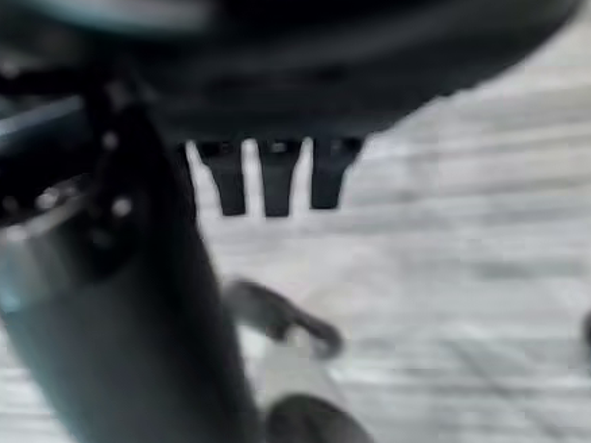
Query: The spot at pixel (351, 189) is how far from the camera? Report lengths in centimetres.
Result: 61.1 centimetres
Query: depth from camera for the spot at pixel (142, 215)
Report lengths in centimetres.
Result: 6.4 centimetres
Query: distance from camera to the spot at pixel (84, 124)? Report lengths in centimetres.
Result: 5.9 centimetres
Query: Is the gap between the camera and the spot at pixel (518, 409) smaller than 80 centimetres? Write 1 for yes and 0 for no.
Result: 1
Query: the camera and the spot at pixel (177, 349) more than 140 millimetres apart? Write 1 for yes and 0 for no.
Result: 0
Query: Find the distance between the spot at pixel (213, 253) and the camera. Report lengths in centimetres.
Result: 64.4 centimetres
